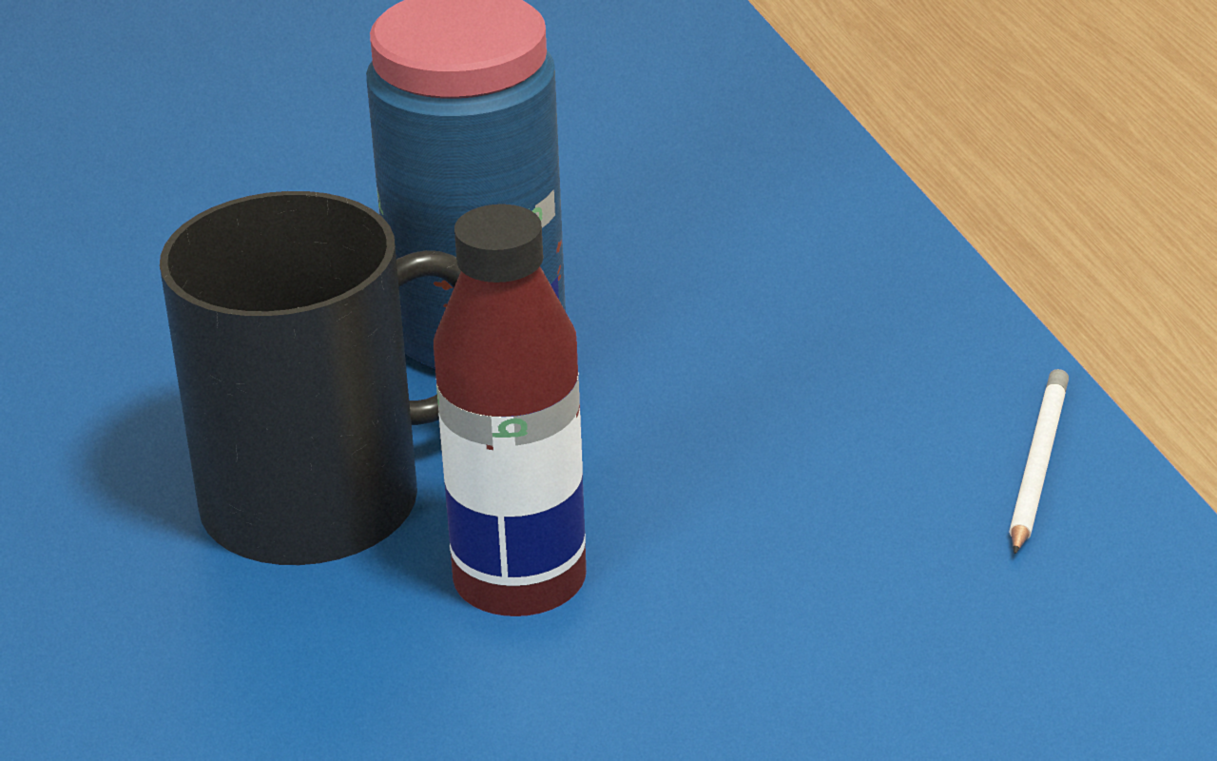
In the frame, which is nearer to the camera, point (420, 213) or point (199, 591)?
point (199, 591)

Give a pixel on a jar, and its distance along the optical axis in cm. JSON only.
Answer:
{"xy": [461, 135], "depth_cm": 94.2}

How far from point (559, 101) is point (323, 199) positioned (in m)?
0.32

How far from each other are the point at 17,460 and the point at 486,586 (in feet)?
0.72

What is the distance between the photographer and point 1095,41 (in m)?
2.72

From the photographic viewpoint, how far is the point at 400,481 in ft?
3.03

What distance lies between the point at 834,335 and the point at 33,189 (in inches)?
15.75

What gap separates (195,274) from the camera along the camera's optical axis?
2.994ft

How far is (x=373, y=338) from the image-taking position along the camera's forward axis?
877 mm

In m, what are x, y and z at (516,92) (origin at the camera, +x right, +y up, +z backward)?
(-0.036, 0.114, -0.945)

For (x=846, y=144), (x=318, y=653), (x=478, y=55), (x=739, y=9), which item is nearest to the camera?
(x=318, y=653)

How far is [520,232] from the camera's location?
81.6cm

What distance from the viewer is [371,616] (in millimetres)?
890

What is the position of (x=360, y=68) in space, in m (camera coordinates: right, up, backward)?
(-0.129, 0.163, -1.247)

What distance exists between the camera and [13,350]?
1.04m

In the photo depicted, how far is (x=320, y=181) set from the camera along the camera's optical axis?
3.781ft

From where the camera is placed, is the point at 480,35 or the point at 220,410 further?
the point at 480,35

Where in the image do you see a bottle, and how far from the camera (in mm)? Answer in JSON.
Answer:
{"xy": [510, 421], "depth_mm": 836}

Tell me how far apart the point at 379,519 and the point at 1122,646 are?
283mm
